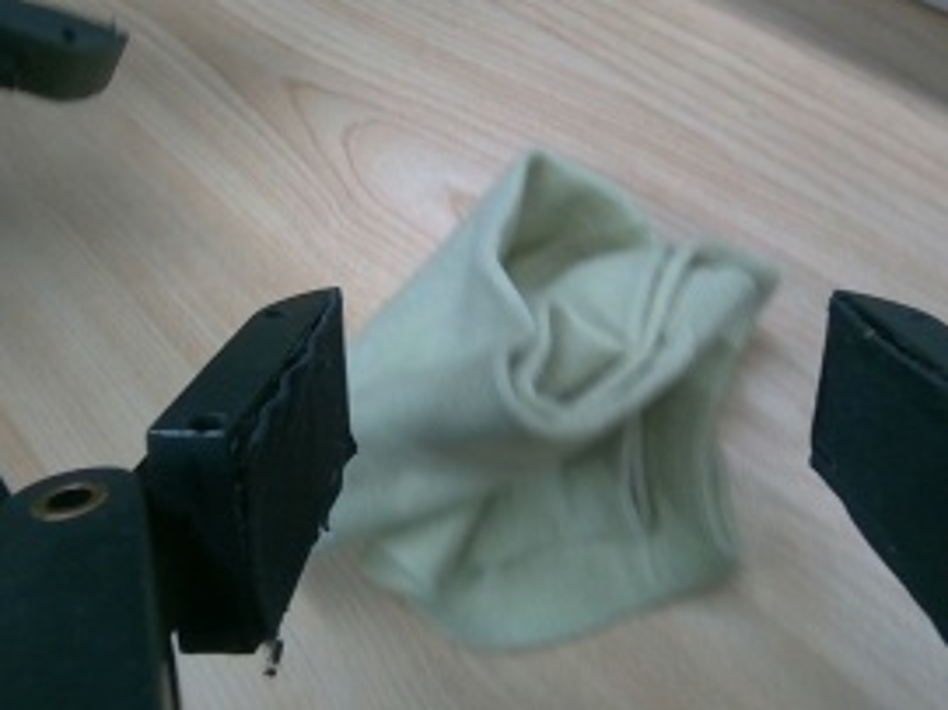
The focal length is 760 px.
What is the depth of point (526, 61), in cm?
21.1
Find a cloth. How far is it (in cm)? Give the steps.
Pixel: (547, 358)
Opposite edges: (517, 643), (583, 172)
Span in pixels = √((583 - 517)² + (643 - 172)²) = 476 px
Real span ≈ 9.6 cm
Depth = focal length × real span / span in pixels = 760 × 9.6 / 476 = 15.3 cm
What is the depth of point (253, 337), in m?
0.086
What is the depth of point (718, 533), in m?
0.146
